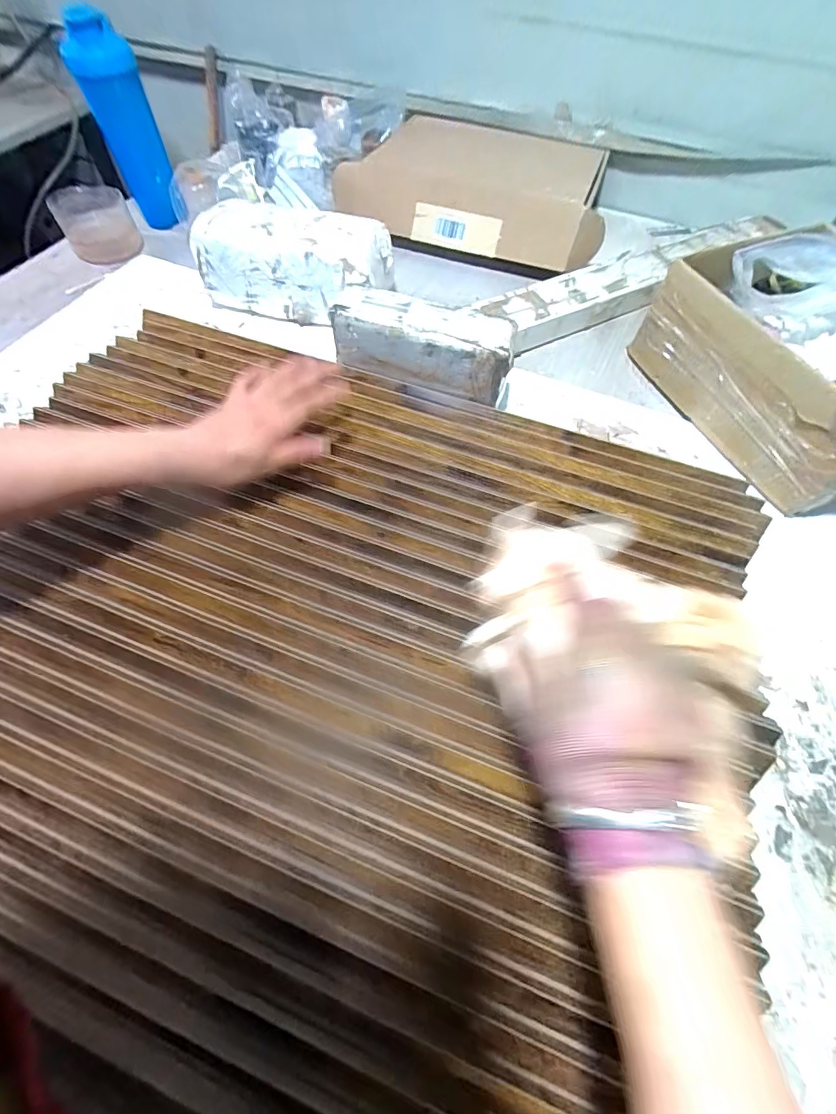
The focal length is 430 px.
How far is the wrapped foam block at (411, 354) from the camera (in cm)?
48.5
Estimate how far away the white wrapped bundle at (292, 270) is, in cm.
59.0
